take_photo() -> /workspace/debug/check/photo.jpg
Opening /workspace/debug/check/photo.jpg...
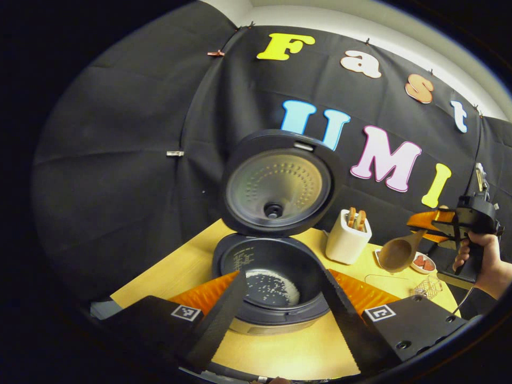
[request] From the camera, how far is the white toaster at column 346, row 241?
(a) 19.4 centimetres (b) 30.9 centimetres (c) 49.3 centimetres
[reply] c
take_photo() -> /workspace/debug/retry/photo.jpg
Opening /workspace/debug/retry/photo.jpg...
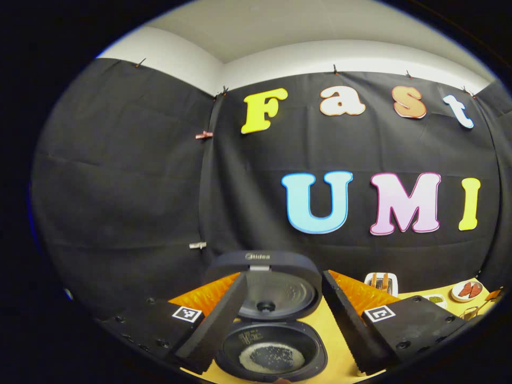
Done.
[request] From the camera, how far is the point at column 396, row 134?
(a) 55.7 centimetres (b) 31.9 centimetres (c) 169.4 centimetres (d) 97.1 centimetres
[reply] a
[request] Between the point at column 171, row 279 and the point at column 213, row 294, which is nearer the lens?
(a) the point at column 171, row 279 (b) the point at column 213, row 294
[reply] b
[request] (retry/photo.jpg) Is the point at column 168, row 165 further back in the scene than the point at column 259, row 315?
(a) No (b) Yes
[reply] b
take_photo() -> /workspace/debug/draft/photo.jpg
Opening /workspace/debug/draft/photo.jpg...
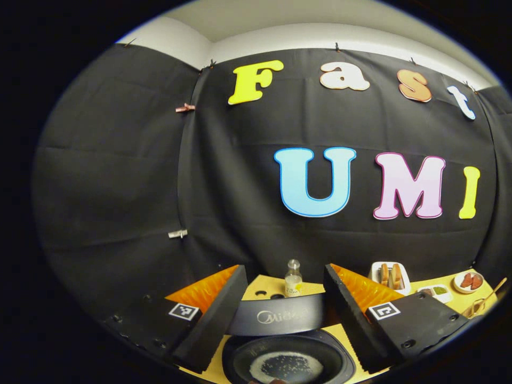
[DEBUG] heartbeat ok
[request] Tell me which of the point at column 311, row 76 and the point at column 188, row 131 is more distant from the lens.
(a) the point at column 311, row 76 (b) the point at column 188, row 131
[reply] b
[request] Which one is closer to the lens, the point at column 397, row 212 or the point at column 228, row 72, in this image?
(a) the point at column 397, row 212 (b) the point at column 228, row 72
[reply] a
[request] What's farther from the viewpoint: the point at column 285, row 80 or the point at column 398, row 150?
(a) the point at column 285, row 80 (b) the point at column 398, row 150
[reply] a
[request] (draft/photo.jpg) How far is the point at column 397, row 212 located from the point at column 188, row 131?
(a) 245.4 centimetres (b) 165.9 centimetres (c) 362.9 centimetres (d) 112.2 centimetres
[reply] d
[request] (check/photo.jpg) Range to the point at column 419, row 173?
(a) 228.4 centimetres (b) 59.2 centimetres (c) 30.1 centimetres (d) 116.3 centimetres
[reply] b
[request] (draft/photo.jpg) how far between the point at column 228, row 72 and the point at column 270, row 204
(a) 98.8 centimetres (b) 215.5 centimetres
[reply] a
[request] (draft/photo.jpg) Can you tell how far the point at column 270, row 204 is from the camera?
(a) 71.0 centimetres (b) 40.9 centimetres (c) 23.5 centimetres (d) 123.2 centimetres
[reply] a
